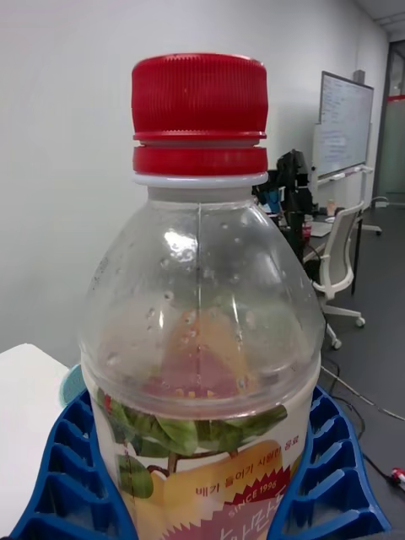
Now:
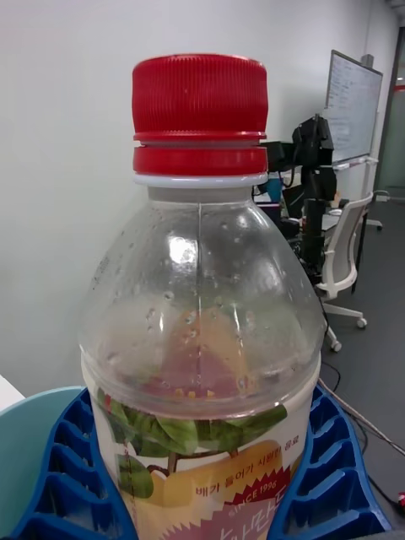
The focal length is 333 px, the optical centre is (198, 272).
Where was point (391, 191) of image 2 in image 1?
[390, 196]
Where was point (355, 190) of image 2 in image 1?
[353, 197]
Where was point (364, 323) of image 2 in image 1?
[363, 322]
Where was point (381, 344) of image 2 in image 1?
[379, 341]
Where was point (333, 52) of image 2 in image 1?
[324, 73]
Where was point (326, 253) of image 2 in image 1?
[322, 257]
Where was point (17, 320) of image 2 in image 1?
[48, 323]
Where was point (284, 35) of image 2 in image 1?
[278, 60]
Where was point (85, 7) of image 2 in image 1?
[103, 53]
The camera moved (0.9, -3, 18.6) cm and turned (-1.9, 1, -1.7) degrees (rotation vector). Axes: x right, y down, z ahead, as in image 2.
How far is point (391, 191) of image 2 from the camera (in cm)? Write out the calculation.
Match in image 1: (390, 196)
Lens distortion: small
Corrected for the turn = (390, 196) rotated by (1.9, -1, 1.7) degrees = (386, 191)
Shift in x = 386 - 391 = -5 px, too small to triangulate
Depth ≈ 580.9 cm
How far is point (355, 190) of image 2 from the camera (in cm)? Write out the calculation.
Match in image 1: (353, 197)
Lens distortion: small
Corrected for the turn = (353, 197) rotated by (1.9, -1, 1.7) degrees = (349, 191)
Shift in x = 349 - 355 = -6 px, too small to triangulate
Depth ≈ 401.8 cm
